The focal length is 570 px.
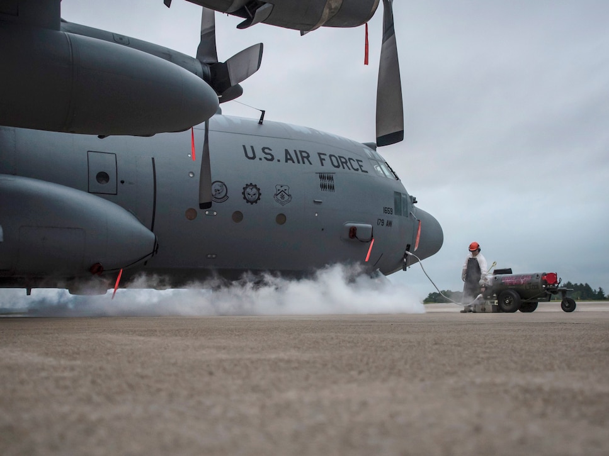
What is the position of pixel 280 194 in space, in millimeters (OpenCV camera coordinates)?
(-466, -650, 11053)

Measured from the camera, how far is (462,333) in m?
3.54

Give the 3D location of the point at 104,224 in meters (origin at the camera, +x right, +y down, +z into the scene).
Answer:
(-3.02, -0.05, 8.58)

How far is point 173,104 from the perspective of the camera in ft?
19.3

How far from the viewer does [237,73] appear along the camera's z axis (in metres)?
7.96

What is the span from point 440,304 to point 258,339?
22922 mm

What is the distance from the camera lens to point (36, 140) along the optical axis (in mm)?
8945

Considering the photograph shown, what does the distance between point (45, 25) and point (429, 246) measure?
10.9 m

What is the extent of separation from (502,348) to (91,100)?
14.1ft

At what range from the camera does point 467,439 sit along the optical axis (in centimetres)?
81

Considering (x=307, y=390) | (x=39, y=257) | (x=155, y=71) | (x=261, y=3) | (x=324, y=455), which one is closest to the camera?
(x=324, y=455)

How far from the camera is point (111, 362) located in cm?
198

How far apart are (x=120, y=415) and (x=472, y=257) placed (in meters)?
11.3

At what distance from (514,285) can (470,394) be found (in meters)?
10.9

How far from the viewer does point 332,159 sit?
475 inches

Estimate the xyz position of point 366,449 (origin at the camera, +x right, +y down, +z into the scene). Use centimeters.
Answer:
(9, 30, 78)

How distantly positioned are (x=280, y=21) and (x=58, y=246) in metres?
5.28

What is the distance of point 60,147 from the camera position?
359 inches

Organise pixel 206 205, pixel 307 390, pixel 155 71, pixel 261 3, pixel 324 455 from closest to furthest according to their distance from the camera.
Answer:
pixel 324 455, pixel 307 390, pixel 261 3, pixel 155 71, pixel 206 205

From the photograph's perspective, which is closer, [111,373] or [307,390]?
[307,390]

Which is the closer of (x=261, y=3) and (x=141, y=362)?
(x=141, y=362)

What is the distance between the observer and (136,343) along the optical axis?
292 cm

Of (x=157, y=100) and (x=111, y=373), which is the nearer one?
(x=111, y=373)
